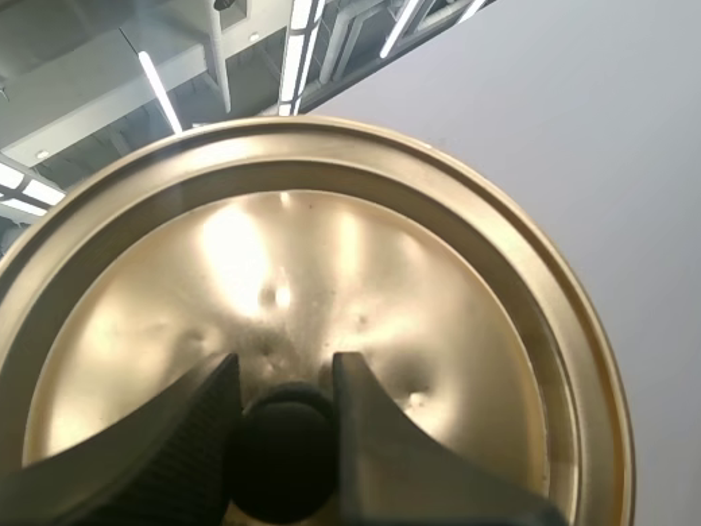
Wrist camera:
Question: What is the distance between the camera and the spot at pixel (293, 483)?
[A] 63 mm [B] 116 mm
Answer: [B]

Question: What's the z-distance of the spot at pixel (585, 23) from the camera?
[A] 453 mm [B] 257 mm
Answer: [A]

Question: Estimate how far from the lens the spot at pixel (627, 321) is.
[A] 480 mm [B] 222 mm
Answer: [A]

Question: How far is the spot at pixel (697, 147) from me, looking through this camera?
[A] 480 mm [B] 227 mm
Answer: [A]

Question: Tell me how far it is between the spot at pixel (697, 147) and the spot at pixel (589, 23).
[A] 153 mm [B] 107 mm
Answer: [A]

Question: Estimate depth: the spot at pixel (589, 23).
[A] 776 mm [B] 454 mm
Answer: [B]

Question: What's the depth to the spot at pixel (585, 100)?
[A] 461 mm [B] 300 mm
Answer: [A]

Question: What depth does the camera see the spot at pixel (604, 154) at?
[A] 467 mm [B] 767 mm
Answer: [A]

